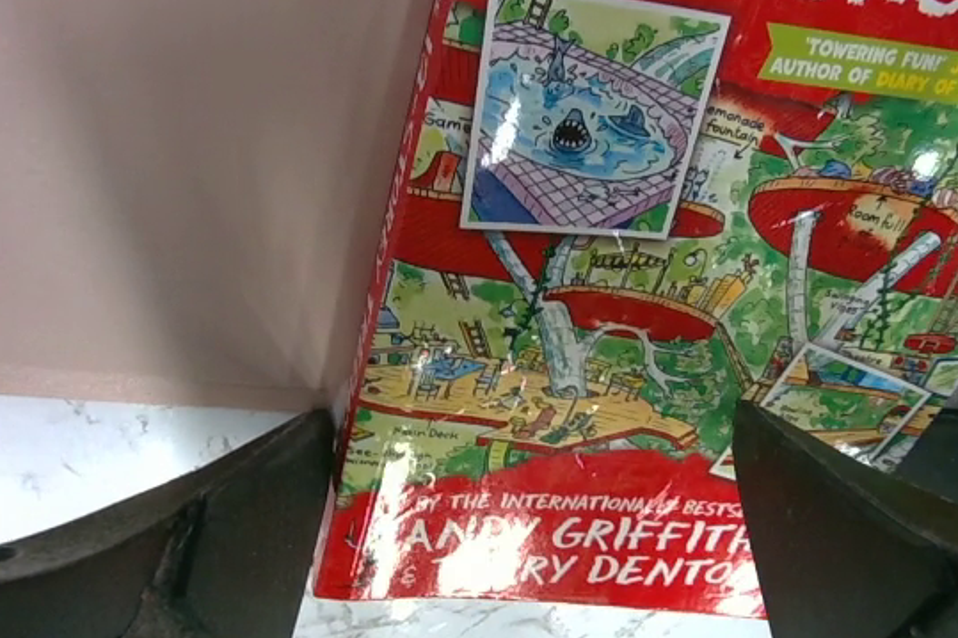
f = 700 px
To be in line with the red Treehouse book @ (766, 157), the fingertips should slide 0.041 m to the right.
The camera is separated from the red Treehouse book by 0.120 m.
